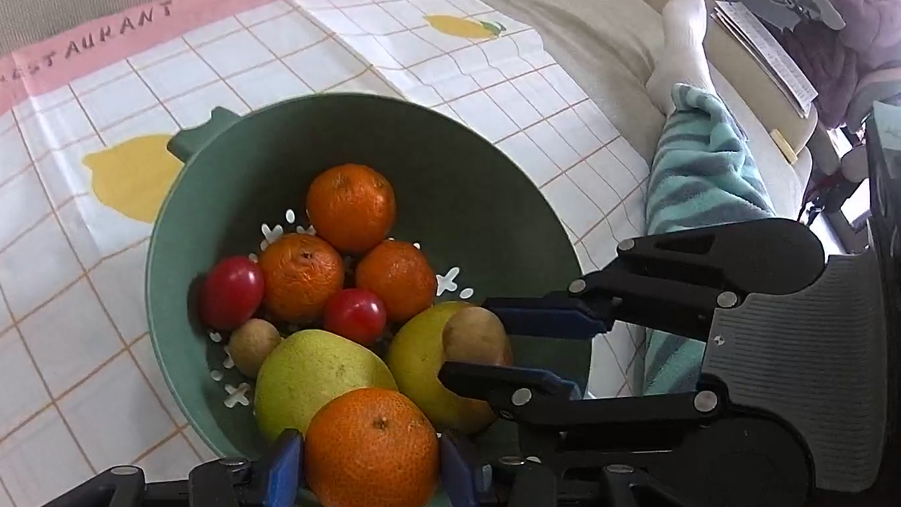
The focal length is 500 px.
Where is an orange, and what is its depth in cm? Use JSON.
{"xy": [372, 465], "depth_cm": 13.4}
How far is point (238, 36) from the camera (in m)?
0.332
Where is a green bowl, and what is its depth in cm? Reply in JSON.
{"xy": [468, 205], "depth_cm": 26.5}
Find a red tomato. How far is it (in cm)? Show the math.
Location: (354, 313)
Edge pixels: (327, 302), (385, 325)
Size in pixels = √((385 - 327)² + (325 - 302)²) = 62 px
True size ≈ 2.9 cm
Distance from the camera = focal length · true size / size in pixels = 500 · 2.9 / 62 = 23.4 cm
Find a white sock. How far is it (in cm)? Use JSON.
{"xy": [681, 64], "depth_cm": 48.0}
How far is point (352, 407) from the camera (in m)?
0.146
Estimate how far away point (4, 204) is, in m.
0.232
